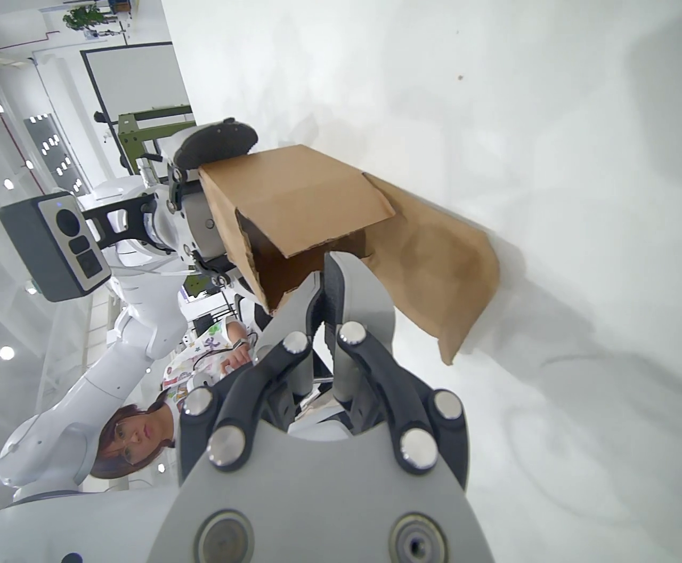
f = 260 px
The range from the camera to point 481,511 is 19.1 cm.
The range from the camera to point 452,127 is 9.9 cm.
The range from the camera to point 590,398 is 8.9 cm.
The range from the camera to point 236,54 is 23.8 cm.
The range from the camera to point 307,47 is 15.2 cm.
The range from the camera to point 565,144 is 7.0 cm.
